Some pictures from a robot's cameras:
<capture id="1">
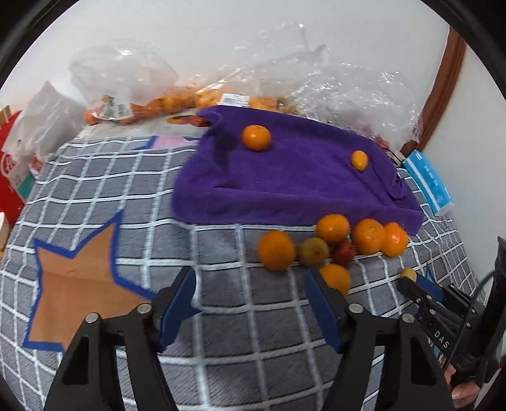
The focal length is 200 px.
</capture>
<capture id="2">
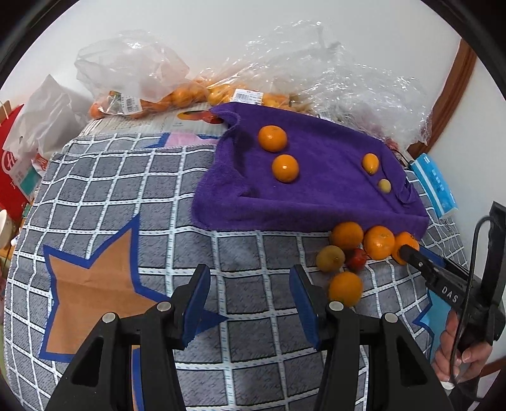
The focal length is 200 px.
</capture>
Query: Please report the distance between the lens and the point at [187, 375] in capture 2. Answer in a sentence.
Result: It's about 10.3 cm away.
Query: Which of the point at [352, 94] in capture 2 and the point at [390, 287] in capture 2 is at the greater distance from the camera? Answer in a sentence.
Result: The point at [352, 94] in capture 2 sits farther back.
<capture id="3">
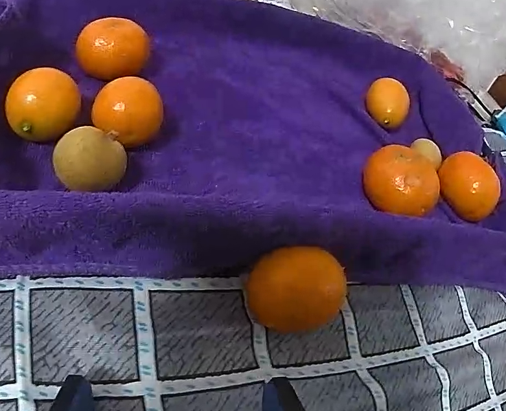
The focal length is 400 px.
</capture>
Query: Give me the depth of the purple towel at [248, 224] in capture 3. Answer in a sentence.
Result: It's about 13.3 cm away.
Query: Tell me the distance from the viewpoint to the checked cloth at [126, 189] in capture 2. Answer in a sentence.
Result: I'd estimate 18.6 cm.
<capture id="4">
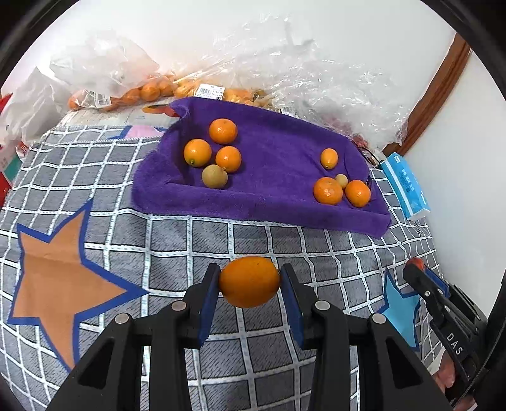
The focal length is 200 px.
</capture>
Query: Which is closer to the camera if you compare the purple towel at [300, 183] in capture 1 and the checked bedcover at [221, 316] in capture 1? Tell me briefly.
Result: Should be the checked bedcover.
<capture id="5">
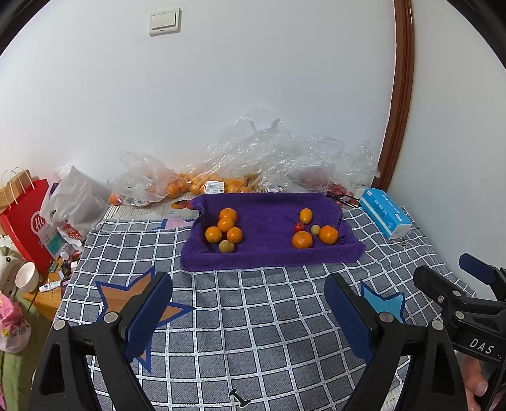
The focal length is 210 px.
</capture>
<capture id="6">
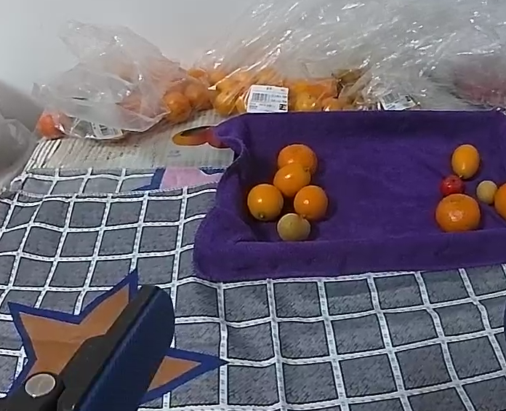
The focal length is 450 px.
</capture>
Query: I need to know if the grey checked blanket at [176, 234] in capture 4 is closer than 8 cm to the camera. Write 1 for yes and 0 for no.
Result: 0
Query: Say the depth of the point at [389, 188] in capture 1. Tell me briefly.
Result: About 27.6 cm from the camera.
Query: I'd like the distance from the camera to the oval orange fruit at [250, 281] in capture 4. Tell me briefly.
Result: Looks like 9.9 cm.
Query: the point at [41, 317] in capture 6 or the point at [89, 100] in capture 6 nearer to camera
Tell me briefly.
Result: The point at [41, 317] in capture 6.
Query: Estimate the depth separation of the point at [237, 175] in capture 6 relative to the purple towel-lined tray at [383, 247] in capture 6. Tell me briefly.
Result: 7.4 cm farther.
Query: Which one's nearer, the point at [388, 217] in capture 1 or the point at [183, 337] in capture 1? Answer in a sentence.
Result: The closer one is the point at [183, 337] in capture 1.
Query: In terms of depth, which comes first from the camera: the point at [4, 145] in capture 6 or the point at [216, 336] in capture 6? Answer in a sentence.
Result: The point at [216, 336] in capture 6 sits closer.
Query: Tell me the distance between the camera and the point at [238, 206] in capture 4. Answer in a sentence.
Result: The depth is 19.3 cm.
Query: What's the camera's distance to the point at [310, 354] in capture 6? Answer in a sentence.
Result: That's 32.1 cm.
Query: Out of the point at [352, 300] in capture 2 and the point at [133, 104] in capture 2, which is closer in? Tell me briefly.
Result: The point at [352, 300] in capture 2.
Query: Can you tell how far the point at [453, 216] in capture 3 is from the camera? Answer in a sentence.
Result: It's about 23.2 cm away.
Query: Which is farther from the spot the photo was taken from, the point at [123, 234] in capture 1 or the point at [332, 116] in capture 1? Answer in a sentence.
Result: The point at [332, 116] in capture 1 is the farther one.
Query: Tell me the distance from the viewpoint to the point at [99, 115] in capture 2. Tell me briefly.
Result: Estimated at 25.0 cm.
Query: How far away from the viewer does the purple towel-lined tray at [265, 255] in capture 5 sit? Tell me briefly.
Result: Somewhere near 36.0 cm.
